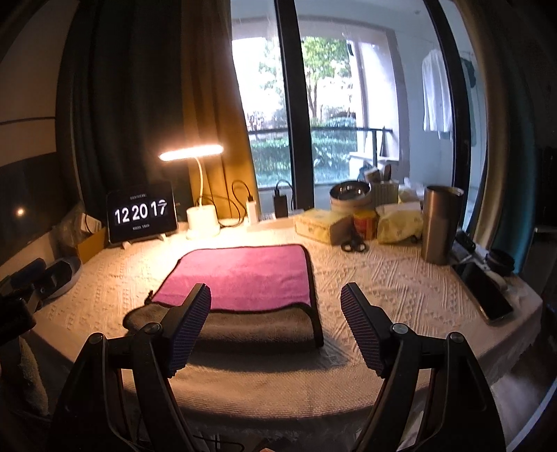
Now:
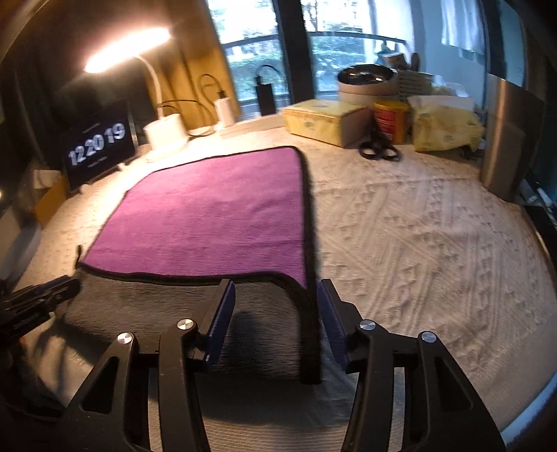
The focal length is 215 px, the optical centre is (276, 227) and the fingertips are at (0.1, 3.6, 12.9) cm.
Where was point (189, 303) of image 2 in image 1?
[254, 321]
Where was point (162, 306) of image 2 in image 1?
[238, 323]
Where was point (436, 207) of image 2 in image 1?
[383, 277]
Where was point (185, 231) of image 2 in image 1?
[240, 289]
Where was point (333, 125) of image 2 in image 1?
[326, 231]
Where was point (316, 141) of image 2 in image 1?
[315, 241]
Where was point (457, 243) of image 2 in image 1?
[393, 293]
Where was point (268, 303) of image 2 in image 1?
[295, 316]
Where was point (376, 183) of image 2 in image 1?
[349, 266]
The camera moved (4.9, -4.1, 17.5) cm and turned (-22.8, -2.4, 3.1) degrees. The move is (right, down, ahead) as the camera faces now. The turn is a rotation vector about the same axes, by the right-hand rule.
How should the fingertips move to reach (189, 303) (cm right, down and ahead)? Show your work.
In image 1: (254, 321)
Lens distortion: too large to triangulate
Estimated depth ≈ 13.9 cm
Right of the camera ≈ -6.3 cm
Down from the camera ≈ 5.5 cm
Offset = (right, down, depth) - fingertips = (-6.3, 5.5, 13.9) - (0.1, 3.6, 12.9) = (-6.4, 1.9, 1.0) cm
If I closed now, would that point be between the fingertips? no
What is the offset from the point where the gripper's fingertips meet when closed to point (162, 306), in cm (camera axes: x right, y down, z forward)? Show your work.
In image 1: (238, 323)
Lens distortion: too large to triangulate
Estimated depth ≈ 13.8 cm
Right of the camera ≈ -8.6 cm
Down from the camera ≈ 6.0 cm
Offset = (right, down, depth) - fingertips = (-8.6, 6.0, 13.8) - (0.1, 3.6, 12.9) = (-8.7, 2.4, 0.9) cm
If I closed now, would that point be between the fingertips? no
